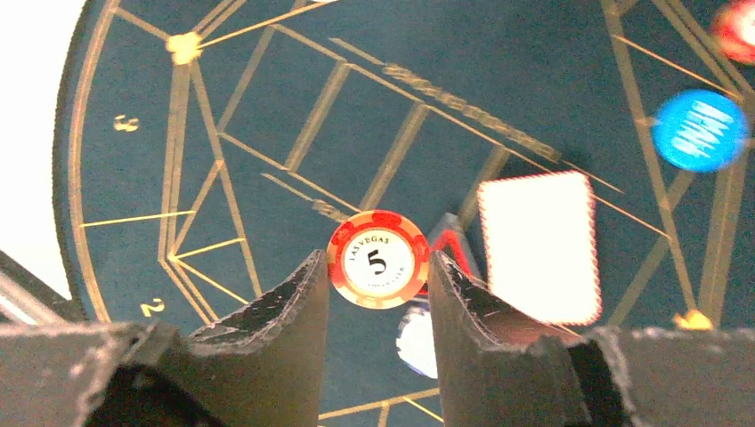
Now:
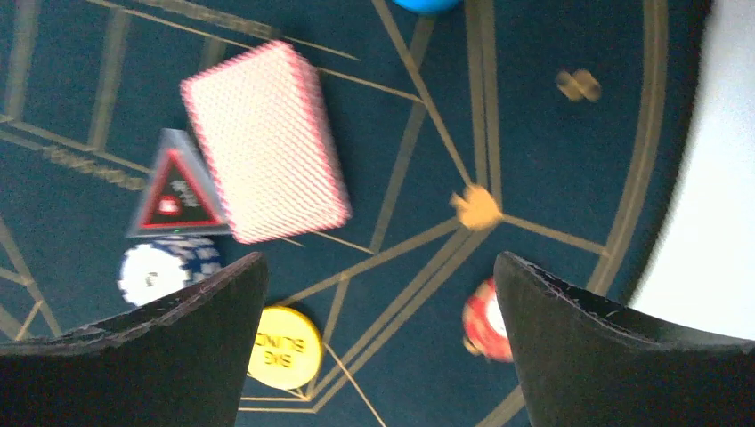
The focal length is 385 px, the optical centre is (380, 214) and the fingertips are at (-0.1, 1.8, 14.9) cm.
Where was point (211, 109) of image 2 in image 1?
[498, 208]
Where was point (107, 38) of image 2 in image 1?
[402, 124]
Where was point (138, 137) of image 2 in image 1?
[408, 210]
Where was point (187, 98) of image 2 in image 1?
[480, 194]
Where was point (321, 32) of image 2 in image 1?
[596, 165]
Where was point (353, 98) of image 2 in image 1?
[610, 222]
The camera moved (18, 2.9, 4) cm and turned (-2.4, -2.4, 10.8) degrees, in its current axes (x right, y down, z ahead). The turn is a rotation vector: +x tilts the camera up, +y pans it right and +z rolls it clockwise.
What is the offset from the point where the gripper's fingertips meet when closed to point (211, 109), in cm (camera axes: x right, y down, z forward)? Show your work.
Match in image 1: (498, 208)
Lens distortion: small
Corrected for the turn = (498, 208) rotated by (2.4, 2.4, -10.8) degrees = (511, 168)
Parallax in x = 511 − 211 = 300 px
Pixels from centre = 511 − 380 = 131 px
Depth = (focal length × move right − pixels from centre × move ahead) / parallax = (385 × 18 − 131 × 4) / 300 = (6930 − 524) / 300 = 6406 / 300 = 21.4 cm
Right of the camera = (x − centre x) × depth / focal length = (211 − 380) × 21.4 / 385 = -9.4 cm
Down from the camera = (y − centre y) × depth / focal length = (109 − 214) × 21.4 / 385 = -5.8 cm
From the fingertips = (right, down, depth) − fingertips = (-9.4, -5.8, 21.4) − (-0.1, 1.8, 14.9) = (-9.3, -7.6, 6.5) cm
If I closed now, would that point be between the fingertips? no
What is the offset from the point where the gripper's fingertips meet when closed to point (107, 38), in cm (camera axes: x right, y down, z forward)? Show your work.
Match in image 1: (402, 124)
Lens distortion: small
Corrected for the turn = (402, 124) rotated by (2.4, 2.4, -10.8) degrees = (399, 103)
Parallax in x = 399 − 107 = 292 px
Pixels from centre = 399 − 380 = 19 px
Depth = (focal length × move right − pixels from centre × move ahead) / parallax = (385 × 18 − 19 × 4) / 292 = (6930 − 76) / 292 = 6854 / 292 = 23.5 cm
Right of the camera ≈ -17.0 cm
Down from the camera ≈ -10.9 cm
From the fingertips = (right, down, depth) − fingertips = (-17.0, -10.9, 23.5) − (-0.1, 1.8, 14.9) = (-16.9, -12.7, 8.6) cm
If I closed now, would that point be between the fingertips? no
